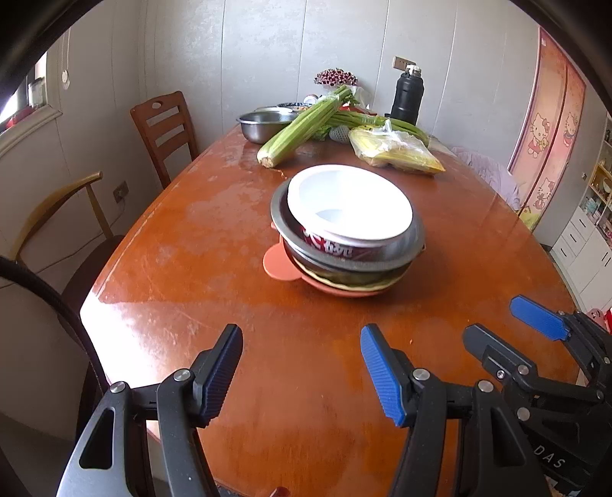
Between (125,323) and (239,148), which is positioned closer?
(125,323)

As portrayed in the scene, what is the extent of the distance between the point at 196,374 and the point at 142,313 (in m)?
0.17

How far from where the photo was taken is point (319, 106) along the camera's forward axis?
1.493 ft

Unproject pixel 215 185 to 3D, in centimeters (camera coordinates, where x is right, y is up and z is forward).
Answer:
(-14.9, 13.8, 36.0)

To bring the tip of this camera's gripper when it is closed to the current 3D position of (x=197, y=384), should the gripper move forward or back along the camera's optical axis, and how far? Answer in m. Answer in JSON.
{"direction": "back", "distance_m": 0.061}

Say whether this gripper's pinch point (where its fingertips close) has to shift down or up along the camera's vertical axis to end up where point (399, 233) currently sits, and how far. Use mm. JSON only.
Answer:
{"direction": "up", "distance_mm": 60}

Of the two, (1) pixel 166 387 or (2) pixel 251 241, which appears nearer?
(1) pixel 166 387

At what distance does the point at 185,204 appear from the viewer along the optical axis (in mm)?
317

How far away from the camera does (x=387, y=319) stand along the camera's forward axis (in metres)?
0.21

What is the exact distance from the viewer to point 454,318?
21.2 centimetres

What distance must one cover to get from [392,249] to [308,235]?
0.226 feet

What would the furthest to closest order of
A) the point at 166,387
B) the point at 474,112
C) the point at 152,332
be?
the point at 474,112 > the point at 152,332 > the point at 166,387

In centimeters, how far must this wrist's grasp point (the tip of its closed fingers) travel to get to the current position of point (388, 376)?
6.2

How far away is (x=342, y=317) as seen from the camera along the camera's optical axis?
20.9cm

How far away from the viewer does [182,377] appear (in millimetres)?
72

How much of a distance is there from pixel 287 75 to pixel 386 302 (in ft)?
3.84

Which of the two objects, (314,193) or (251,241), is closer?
(314,193)

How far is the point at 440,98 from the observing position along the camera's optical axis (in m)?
0.88

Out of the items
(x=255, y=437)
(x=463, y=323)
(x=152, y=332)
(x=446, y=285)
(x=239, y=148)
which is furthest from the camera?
(x=239, y=148)

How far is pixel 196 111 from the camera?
0.96 m

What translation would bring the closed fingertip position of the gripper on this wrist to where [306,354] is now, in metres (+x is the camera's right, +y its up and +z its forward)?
(0.003, -0.036, 0.052)

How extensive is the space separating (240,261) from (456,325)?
0.24 meters

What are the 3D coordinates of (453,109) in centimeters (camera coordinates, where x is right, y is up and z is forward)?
(85.8, 90.3, 91.1)

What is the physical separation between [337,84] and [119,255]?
103.1 cm

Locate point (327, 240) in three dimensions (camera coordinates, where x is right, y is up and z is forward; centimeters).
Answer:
(1.8, 1.9, 16.9)

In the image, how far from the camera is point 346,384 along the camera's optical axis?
166mm

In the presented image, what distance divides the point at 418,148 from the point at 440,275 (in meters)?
0.37
